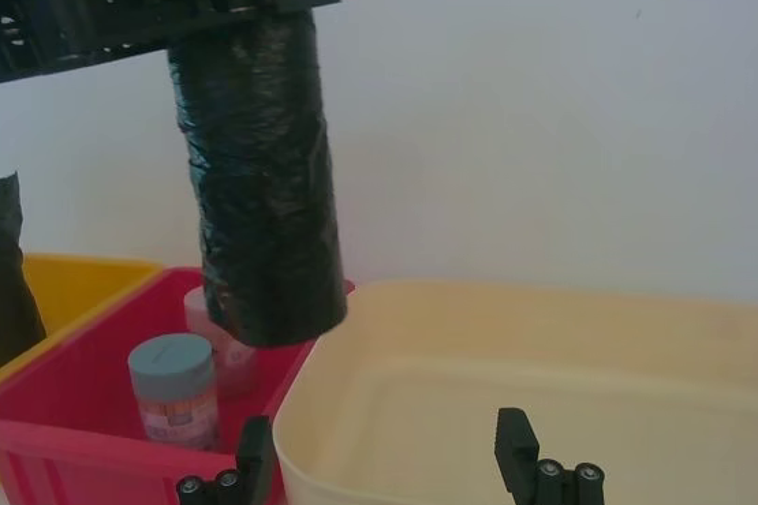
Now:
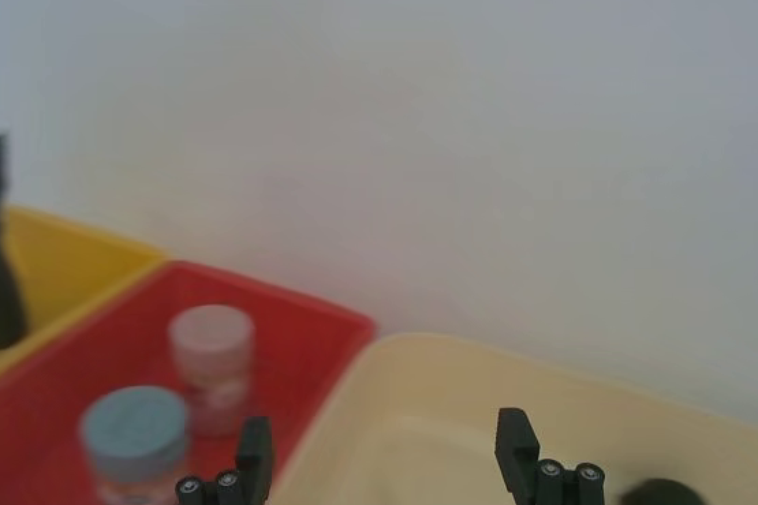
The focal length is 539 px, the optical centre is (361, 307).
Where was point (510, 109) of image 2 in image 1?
[486, 89]
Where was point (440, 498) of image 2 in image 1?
[489, 411]
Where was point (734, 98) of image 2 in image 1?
[654, 45]
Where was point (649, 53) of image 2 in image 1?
[583, 24]
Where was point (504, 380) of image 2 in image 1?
[524, 307]
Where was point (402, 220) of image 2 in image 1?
[414, 200]
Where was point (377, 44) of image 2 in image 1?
[374, 59]
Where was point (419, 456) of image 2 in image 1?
[465, 385]
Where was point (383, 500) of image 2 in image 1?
[441, 417]
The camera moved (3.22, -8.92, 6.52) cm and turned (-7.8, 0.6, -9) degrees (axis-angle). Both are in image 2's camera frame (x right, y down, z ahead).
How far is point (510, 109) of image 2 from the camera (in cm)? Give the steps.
Match in image 1: (486, 89)
Lens distortion: small
With the camera's turn undone = (486, 89) rotated by (7.8, -0.6, 9) degrees = (529, 23)
Parallax in y = 23 - 109 = -86 px
Pixels from centre = 23 - 307 = -284 px
Depth = (focal length * move down - pixels from centre * move ahead) / parallax = (539 * (-8.92) - (-284) * 6.52) / (-86) = (-4807.88 - (-1851.68)) / (-86) = -2956.2 / (-86) = 34.4 cm
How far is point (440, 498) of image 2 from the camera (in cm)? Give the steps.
Match in image 1: (489, 411)
Lens distortion: small
With the camera's turn undone = (489, 411) rotated by (7.8, -0.6, 9) degrees = (469, 354)
Parallax in y = 354 - 498 = -144 px
Pixels from centre = 354 - 307 = 47 px
Depth = (focal length * move down - pixels from centre * move ahead) / parallax = (539 * (-8.92) - 47 * 6.52) / (-144) = (-4807.88 - 306.44) / (-144) = -5114.32 / (-144) = 35.5 cm
